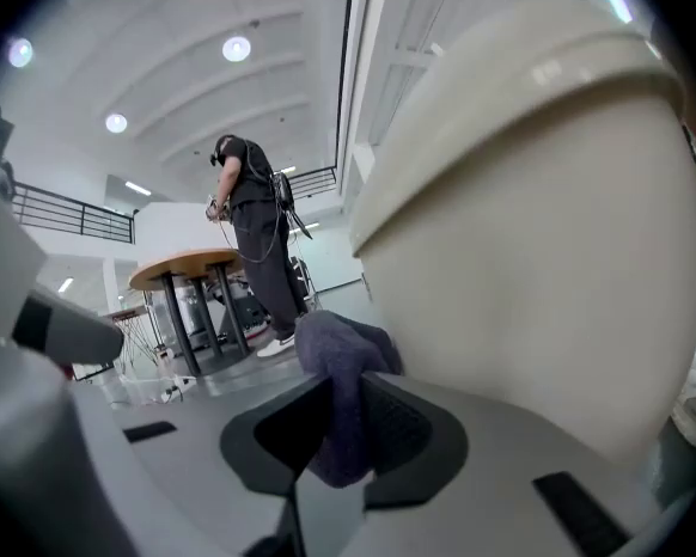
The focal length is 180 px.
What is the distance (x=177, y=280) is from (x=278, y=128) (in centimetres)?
605.3

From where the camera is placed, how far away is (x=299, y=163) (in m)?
6.64

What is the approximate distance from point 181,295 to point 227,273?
0.91 m

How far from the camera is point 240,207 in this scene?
99.0 cm

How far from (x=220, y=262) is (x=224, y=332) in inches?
38.60

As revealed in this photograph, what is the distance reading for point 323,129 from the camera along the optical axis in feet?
16.09

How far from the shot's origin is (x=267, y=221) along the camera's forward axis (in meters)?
1.03

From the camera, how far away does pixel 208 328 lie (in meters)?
1.32

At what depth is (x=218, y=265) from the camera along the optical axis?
47.12 inches

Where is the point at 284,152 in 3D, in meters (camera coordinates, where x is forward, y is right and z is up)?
(5.782, -2.375, 4.763)

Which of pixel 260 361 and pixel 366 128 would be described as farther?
pixel 366 128

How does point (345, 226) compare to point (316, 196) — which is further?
point (345, 226)

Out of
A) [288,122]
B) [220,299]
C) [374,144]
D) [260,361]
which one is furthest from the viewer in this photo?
[288,122]

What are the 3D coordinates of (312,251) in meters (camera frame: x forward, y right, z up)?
(5.799, -1.152, 0.887)

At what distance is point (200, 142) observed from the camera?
3.76 meters

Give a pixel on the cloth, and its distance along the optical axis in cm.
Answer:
(336, 354), 10.9 cm

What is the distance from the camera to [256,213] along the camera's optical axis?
3.308 ft

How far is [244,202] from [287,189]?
309 mm
